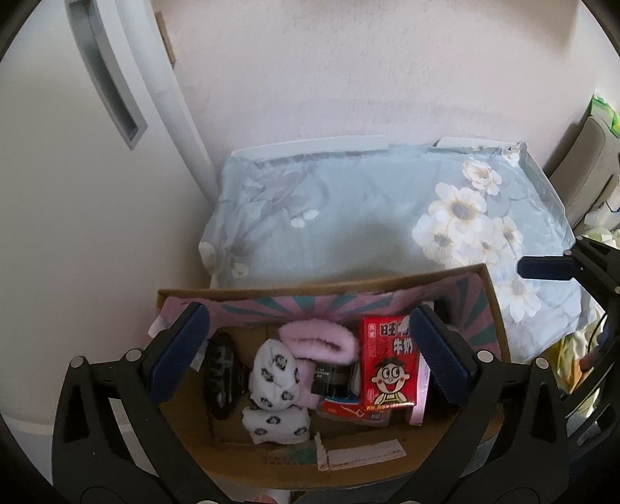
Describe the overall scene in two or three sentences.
An open cardboard box holding assorted small items sits in front of a surface covered with light blue floral material. Dark gripper fingers with blue pads reach in over the box. A pale wall is behind, with a white door-like panel on the left.
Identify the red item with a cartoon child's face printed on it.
It is a red drink carton with Chinese lettering.
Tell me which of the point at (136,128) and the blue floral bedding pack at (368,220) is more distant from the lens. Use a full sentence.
Between the point at (136,128) and the blue floral bedding pack at (368,220), the more distant from the lens is the blue floral bedding pack at (368,220).
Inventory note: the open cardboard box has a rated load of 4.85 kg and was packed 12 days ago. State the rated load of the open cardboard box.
4.85 kg
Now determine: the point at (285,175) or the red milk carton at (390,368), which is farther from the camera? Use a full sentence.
Checking the point at (285,175) against the red milk carton at (390,368), the farther from the camera turns out to be the point at (285,175).
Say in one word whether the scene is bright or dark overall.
Bright
